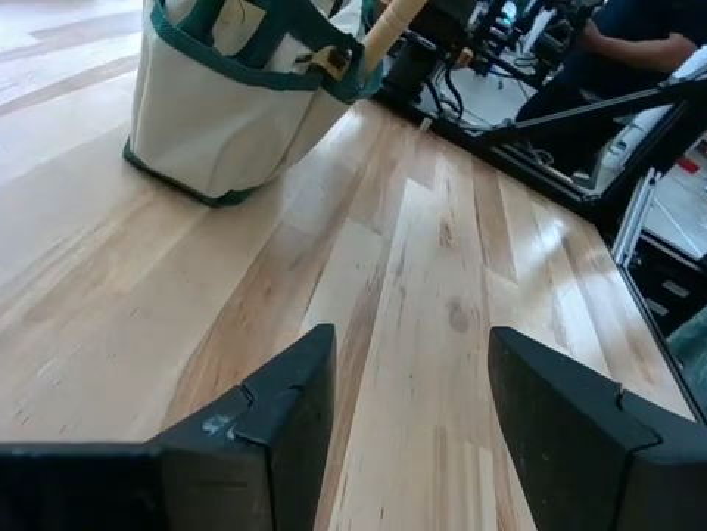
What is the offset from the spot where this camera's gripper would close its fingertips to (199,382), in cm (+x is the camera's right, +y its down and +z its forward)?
(-8.6, 3.5, 11.7)

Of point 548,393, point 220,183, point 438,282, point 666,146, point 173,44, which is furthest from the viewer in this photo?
point 666,146

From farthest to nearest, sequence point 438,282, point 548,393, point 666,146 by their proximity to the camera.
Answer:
point 666,146, point 438,282, point 548,393

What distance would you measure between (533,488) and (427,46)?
0.667 metres

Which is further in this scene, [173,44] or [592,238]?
[592,238]

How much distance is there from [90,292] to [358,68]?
194 mm

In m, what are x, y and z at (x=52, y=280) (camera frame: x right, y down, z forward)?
(-0.144, 0.007, 0.231)

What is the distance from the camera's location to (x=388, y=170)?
519 millimetres

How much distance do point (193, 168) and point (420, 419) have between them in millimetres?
205

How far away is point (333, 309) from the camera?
0.310 m

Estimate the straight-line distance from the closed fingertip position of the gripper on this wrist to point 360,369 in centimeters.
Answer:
17.6

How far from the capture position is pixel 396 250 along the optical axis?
0.402m

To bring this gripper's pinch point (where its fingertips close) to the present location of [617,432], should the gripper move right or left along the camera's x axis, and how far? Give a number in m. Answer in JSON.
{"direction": "right", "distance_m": 0.021}

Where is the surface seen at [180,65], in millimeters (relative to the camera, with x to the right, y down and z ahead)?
(-91, -105, 254)

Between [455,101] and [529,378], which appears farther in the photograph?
[455,101]

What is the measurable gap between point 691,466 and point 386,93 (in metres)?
0.695

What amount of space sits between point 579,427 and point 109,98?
40.5 cm

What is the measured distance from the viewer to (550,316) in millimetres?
439

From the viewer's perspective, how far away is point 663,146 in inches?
25.96

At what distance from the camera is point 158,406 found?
20.9 centimetres

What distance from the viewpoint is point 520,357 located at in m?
0.085

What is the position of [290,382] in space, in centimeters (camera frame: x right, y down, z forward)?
(-1.0, 1.9, 7.6)

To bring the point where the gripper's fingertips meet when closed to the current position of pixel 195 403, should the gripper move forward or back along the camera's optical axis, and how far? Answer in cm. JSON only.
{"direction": "forward", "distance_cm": 10.9}

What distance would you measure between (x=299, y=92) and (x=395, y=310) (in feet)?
0.517

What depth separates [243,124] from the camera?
0.279m

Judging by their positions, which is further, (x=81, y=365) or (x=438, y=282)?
(x=438, y=282)

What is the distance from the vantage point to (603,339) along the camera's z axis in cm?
45.1
